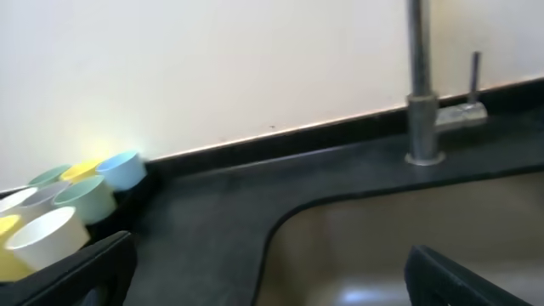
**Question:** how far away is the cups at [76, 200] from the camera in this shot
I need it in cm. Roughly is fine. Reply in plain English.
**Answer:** Looks like 41 centimeters.

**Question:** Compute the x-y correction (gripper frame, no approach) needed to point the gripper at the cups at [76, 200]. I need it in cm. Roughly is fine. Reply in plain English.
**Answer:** Move the gripper 29 centimeters left and 17 centimeters down.

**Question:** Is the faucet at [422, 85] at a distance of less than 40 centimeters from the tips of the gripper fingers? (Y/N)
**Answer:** Y

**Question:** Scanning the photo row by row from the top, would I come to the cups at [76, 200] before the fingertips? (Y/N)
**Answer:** Y.

